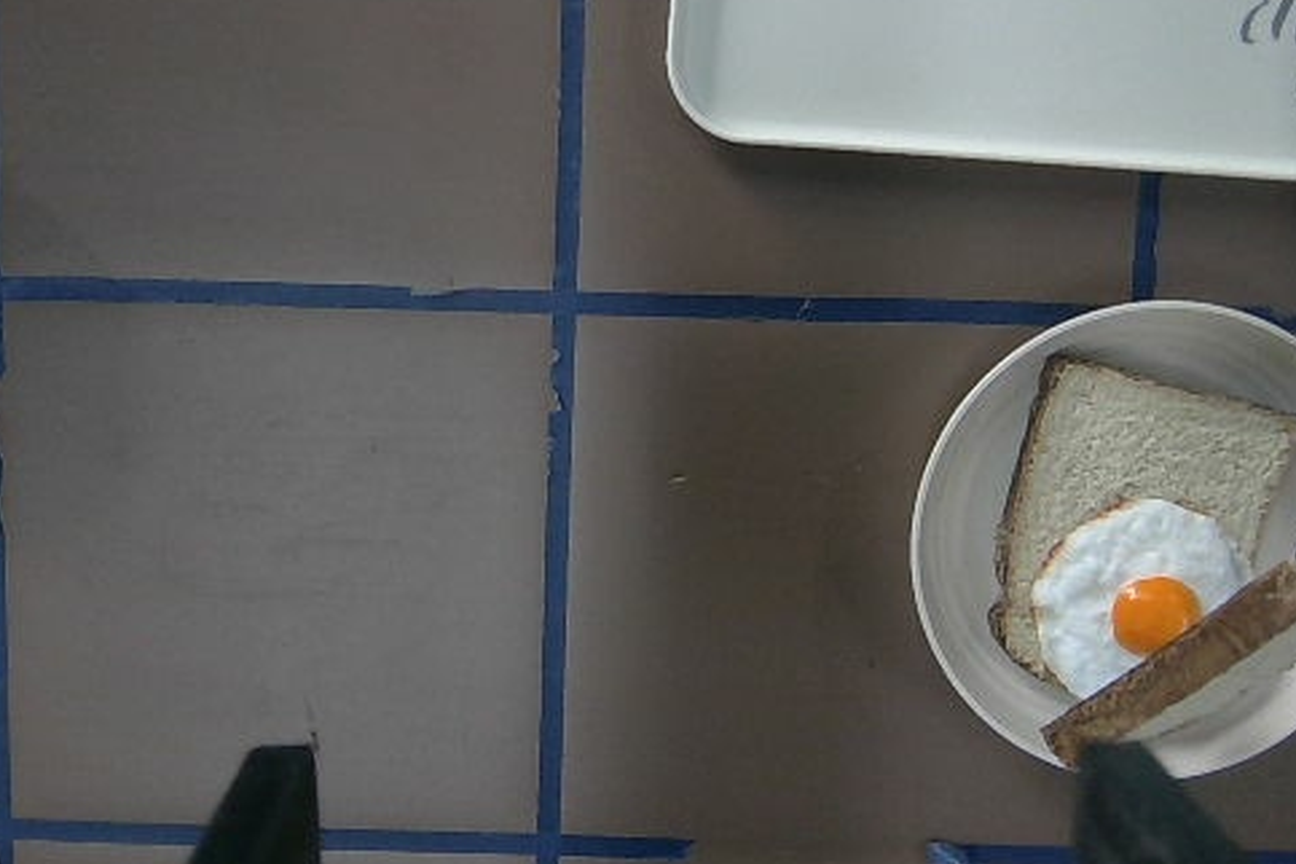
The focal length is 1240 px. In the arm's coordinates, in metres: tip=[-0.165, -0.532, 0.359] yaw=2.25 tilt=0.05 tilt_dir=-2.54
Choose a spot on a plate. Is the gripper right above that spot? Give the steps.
Plate: at (967, 511)
Going straight down, the gripper lands at: (623, 414)
Gap right in the picture ≈ 0.142 m
Gap up in the picture ≈ -0.042 m
Picture right, in the arm's axes = (cos(yaw), sin(yaw)) = (cos(2.25), sin(2.25)) = (-0.628, 0.778)
Picture up, in the arm's axes = (-sin(yaw), cos(yaw)) = (-0.778, -0.628)
Move = gap right × picture right + gap up × picture up = 0.142 × (-0.628, 0.778) + (-0.042) × (-0.778, -0.628) = (-0.056, 0.137) m
Target = tip + move = (-0.165, -0.532) + (-0.056, 0.137) = (-0.221, -0.395) m
Distance to move = √((-0.056)² + 0.137²) = 0.148 m
Lined up (within 0.02 m)? 0.148 ≥ 0.02, so no
